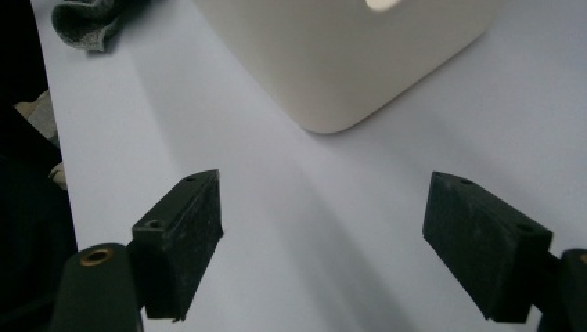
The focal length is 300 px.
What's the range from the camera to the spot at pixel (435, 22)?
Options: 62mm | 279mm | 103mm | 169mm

169mm

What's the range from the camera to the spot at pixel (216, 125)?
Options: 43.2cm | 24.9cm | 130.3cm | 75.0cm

24.9cm

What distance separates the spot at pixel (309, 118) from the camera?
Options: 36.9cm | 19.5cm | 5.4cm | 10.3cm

19.5cm

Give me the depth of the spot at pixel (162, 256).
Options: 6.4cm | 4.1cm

6.4cm

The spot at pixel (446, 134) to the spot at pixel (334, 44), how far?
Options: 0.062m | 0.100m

0.100m

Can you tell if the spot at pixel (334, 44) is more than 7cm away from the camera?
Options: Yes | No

Yes

